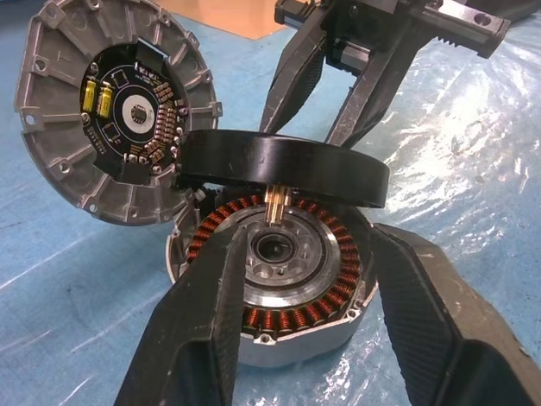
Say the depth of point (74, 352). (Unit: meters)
~0.145 m

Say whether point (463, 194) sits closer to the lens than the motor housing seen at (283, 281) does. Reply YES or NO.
NO

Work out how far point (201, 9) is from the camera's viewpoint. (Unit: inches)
~19.2 in

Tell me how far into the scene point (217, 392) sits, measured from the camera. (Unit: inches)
~2.6 in

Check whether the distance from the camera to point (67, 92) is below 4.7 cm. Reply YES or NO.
NO

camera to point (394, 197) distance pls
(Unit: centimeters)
~22.5 cm

